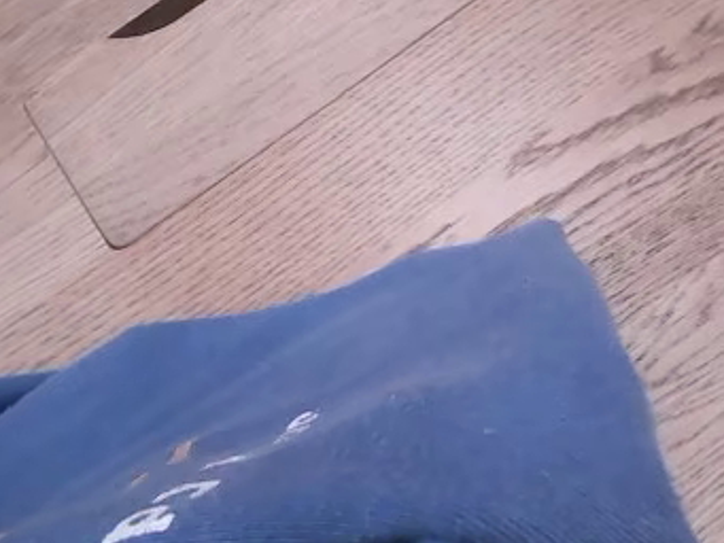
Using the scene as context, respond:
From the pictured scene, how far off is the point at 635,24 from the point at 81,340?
23.4 centimetres

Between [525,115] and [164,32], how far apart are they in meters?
0.156

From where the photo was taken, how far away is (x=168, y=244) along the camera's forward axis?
0.279 m

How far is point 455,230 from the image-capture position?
0.832 ft

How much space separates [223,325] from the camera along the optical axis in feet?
0.754

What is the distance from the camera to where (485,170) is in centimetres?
25.9

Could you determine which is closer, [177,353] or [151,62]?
[177,353]

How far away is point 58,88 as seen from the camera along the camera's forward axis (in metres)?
0.317

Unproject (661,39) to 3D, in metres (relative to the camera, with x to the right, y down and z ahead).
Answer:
(0.107, -0.083, 0.261)

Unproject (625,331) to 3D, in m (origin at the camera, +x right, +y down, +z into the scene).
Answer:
(0.085, 0.019, 0.228)

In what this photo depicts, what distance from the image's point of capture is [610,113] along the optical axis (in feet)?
0.841

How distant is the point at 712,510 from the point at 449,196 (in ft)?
0.436

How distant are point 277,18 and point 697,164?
0.568 feet

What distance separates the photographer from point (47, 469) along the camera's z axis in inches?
8.50

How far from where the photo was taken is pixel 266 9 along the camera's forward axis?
30.7cm

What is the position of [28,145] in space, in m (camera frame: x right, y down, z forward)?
(-0.138, -0.052, 0.311)

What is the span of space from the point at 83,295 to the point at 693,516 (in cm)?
22.6

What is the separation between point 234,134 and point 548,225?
5.03 inches

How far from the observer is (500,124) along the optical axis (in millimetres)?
265
